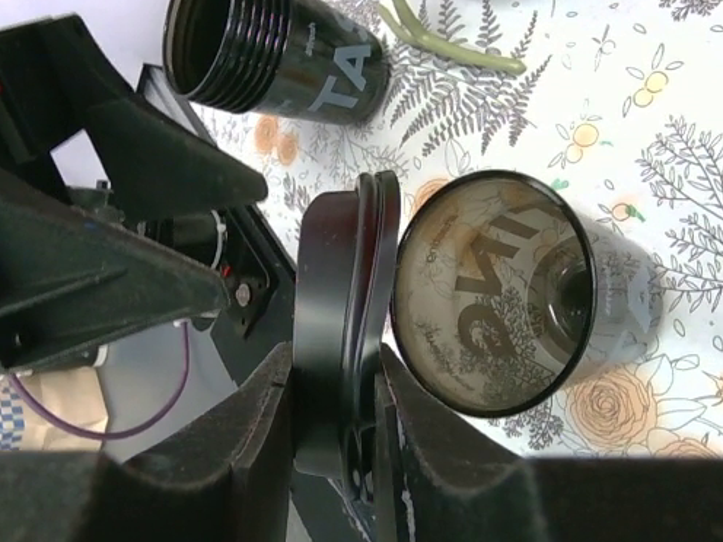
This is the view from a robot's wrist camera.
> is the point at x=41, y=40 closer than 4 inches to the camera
No
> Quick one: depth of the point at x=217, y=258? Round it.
20 inches
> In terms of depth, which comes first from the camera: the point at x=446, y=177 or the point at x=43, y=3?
The point at x=446, y=177
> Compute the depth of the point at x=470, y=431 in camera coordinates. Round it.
3 inches
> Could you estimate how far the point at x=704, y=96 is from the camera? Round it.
10 inches
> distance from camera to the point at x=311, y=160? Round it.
18 inches
